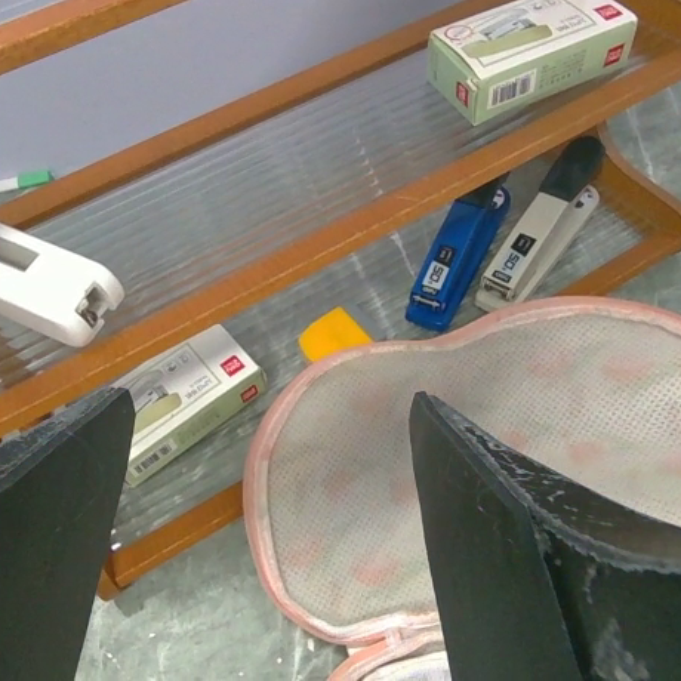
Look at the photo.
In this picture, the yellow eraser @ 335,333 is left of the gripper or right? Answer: From what I can see, right.
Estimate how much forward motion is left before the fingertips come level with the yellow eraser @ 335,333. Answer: About 20.0 cm along the axis.
